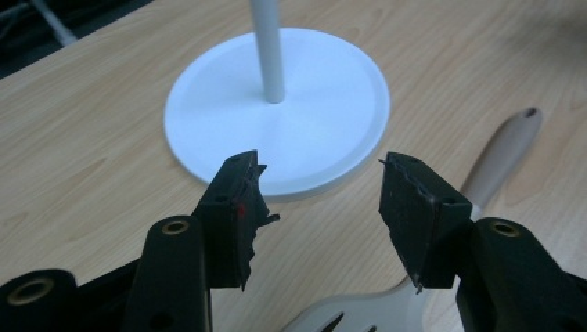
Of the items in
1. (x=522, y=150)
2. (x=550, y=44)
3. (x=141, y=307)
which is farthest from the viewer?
(x=550, y=44)

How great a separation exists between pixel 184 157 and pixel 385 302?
18.9 cm

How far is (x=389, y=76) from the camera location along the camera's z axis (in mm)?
304

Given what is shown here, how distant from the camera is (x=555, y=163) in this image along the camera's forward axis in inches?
9.46

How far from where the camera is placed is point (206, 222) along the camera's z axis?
0.075m

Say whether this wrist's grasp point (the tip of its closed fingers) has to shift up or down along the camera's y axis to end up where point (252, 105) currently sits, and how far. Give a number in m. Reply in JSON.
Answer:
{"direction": "up", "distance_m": 0.064}

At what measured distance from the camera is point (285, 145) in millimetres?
256

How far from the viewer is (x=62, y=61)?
35.7 cm

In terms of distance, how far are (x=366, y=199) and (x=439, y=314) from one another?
0.090m

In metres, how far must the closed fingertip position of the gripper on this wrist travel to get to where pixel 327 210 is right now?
0.123

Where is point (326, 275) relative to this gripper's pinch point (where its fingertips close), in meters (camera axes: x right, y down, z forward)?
(0.013, 0.069, 0.094)

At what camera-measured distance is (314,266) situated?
212 millimetres

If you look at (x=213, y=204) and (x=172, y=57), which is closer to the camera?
(x=213, y=204)

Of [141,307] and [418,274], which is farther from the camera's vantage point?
[418,274]

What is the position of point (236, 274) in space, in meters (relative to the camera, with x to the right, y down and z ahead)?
(-0.015, 0.028, 0.079)

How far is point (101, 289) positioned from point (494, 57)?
37.7 cm

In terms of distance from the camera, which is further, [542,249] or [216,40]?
[216,40]

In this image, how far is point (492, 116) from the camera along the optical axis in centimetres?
26.9

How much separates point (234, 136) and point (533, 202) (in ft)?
0.795

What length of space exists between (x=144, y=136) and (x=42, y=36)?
66.25 inches

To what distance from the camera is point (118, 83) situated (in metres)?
0.329

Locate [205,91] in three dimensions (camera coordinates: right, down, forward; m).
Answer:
(-0.087, -0.073, 0.296)

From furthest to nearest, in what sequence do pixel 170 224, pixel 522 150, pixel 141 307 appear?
pixel 522 150
pixel 170 224
pixel 141 307

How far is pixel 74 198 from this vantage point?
25.5 centimetres

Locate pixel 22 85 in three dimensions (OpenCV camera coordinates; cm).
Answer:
(-30.7, -9.2, 33.9)

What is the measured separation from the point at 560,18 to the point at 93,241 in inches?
20.38

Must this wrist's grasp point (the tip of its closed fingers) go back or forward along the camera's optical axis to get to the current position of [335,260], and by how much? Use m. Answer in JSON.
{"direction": "forward", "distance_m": 0.099}
